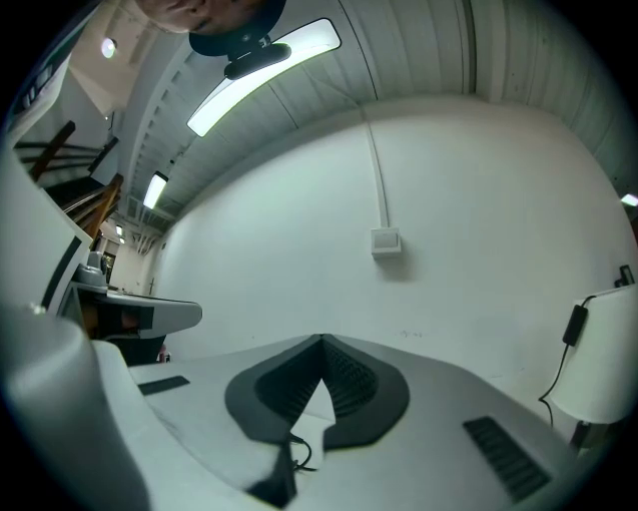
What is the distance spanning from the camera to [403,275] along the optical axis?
403 millimetres

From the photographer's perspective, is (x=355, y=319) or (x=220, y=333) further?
(x=220, y=333)

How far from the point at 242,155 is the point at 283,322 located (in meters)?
1.74

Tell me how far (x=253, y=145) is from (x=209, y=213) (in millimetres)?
817

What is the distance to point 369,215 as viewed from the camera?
517 mm

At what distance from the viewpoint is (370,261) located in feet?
1.51

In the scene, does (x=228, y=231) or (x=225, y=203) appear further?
(x=225, y=203)

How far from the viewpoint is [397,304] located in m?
0.38

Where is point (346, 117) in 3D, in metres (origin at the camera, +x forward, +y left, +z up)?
(0.854, -0.189, 0.981)

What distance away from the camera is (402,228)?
0.45 meters

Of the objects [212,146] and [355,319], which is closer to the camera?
[355,319]

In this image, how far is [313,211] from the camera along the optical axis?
2.101ft

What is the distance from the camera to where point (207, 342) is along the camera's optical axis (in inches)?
27.14

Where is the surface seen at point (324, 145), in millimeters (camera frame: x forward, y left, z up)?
(811, -29, 671)

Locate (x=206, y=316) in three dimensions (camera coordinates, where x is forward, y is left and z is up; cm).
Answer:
(76.3, 68.1, -36.6)

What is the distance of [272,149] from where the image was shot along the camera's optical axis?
112.9 cm

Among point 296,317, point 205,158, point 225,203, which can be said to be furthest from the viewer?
point 205,158

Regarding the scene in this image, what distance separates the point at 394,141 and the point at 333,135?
1.352 ft

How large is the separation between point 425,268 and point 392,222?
0.18m

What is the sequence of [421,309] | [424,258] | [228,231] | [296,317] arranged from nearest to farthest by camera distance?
1. [421,309]
2. [424,258]
3. [296,317]
4. [228,231]

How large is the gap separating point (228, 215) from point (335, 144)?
88.0 centimetres

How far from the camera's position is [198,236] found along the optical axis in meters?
1.22

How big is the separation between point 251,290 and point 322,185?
1.909ft
